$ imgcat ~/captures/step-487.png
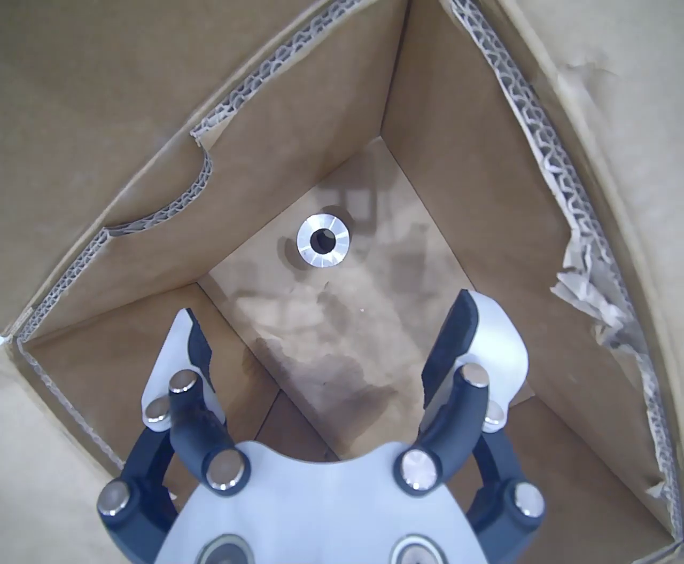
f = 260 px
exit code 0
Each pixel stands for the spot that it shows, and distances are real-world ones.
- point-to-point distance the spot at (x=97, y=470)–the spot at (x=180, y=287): 14.6 centimeters
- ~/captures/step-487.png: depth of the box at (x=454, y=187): 14.7 centimeters
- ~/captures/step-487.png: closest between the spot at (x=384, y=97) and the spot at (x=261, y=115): the spot at (x=261, y=115)
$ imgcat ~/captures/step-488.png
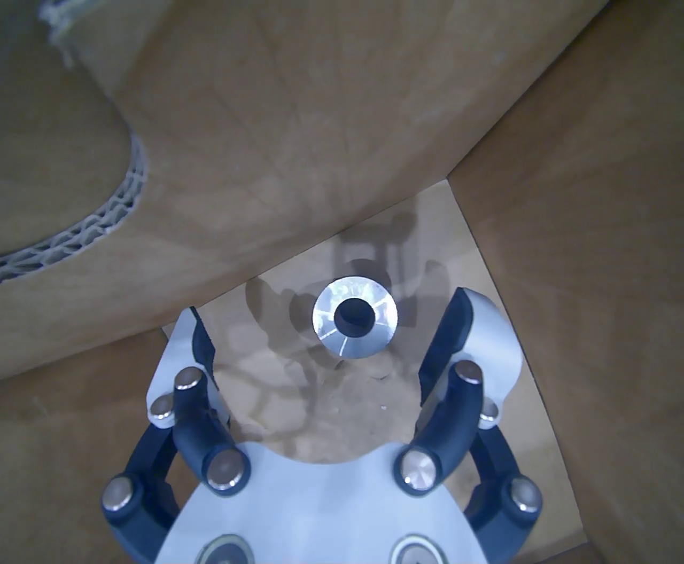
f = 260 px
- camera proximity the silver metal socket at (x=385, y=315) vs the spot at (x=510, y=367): the spot at (x=510, y=367)
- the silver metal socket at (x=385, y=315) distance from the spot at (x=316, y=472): 7.2 centimeters
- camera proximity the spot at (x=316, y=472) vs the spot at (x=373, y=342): the spot at (x=316, y=472)
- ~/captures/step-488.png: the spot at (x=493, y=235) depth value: 13.9 centimeters
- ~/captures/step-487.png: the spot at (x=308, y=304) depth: 26.1 centimeters
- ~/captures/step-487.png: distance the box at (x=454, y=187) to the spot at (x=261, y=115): 11.1 centimeters
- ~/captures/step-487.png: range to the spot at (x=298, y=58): 7.9 centimeters
